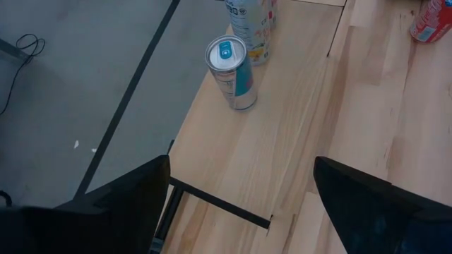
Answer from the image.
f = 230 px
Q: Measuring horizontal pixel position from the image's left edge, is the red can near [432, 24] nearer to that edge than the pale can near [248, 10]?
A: No
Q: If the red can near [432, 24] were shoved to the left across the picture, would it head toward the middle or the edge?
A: The middle
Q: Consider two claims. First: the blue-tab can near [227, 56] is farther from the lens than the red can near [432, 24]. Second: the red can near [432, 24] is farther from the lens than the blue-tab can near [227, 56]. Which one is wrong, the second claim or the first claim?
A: The first claim
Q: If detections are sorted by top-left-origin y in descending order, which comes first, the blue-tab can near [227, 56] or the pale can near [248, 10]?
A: The blue-tab can
